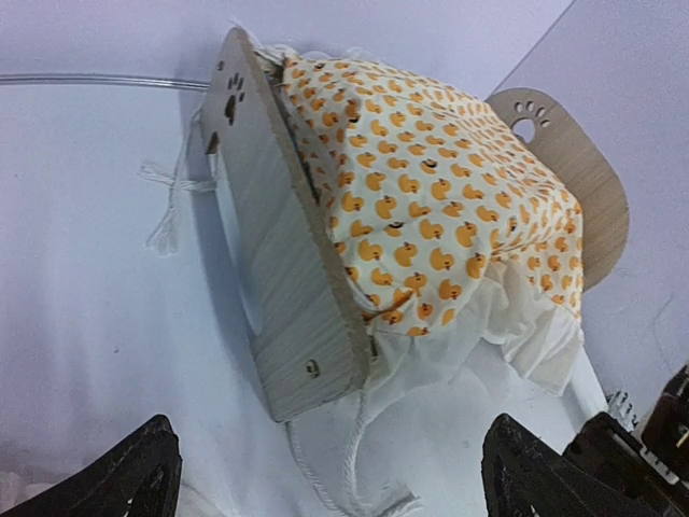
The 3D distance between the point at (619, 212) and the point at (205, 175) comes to 565 millimetres.
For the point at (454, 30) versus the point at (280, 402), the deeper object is the point at (454, 30).
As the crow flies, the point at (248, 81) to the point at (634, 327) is 786 millimetres.
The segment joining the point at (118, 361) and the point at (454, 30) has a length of 750 millimetres.
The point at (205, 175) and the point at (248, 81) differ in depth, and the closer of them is the point at (248, 81).
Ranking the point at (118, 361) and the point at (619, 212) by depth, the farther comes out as the point at (619, 212).
